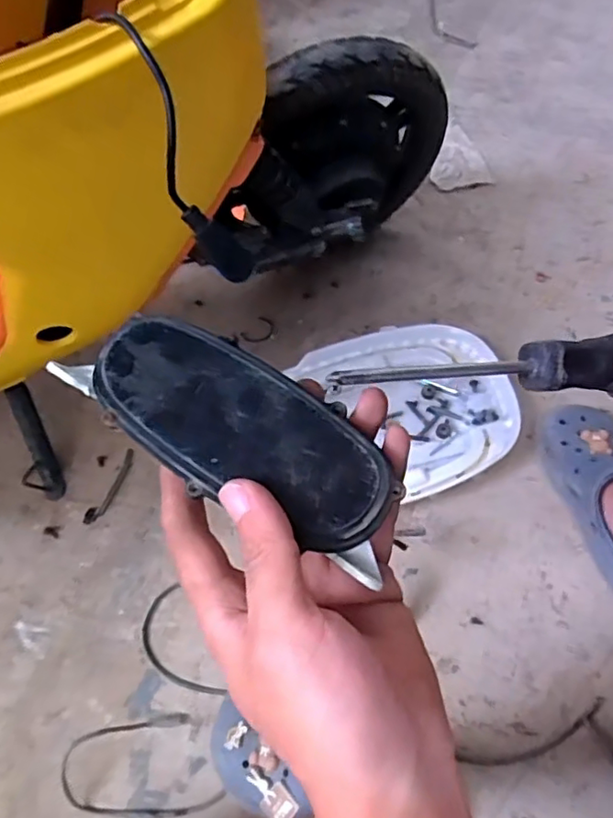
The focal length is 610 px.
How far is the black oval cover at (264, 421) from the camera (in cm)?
23.3
